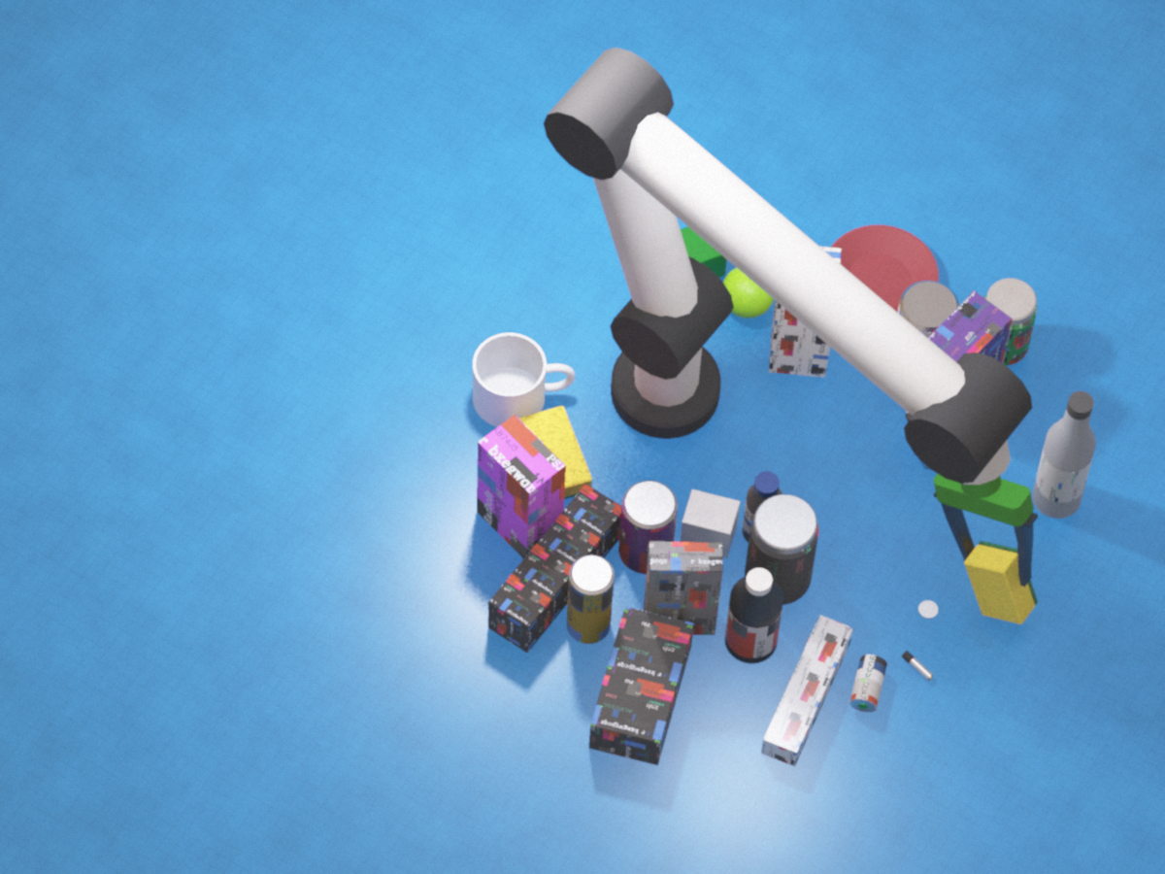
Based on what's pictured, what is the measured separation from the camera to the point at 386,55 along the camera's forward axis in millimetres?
5613

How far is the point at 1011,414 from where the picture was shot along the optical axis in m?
4.964

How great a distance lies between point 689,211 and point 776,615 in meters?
0.506

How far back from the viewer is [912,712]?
516.3 centimetres

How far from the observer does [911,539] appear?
528.0 cm

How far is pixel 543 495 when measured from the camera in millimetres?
5136

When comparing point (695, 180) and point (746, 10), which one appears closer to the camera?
point (695, 180)

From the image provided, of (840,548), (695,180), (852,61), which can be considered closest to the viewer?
(695,180)

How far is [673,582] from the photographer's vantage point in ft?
16.694

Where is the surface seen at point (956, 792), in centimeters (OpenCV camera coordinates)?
(44.1, 41.9, 511.2)

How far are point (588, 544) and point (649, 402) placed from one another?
232 mm

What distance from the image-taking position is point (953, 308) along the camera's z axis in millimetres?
5317

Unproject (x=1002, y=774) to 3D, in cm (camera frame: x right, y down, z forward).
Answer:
(49.6, 39.9, 512.6)

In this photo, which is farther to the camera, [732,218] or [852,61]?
[852,61]

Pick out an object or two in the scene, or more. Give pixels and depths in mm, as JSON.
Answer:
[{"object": "coin", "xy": [928, 609], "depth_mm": 5230}, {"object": "bottle", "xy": [753, 617], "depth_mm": 5092}]

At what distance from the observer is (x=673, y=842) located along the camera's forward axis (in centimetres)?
506.9

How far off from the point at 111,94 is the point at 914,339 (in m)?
1.206

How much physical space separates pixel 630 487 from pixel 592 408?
0.711 ft
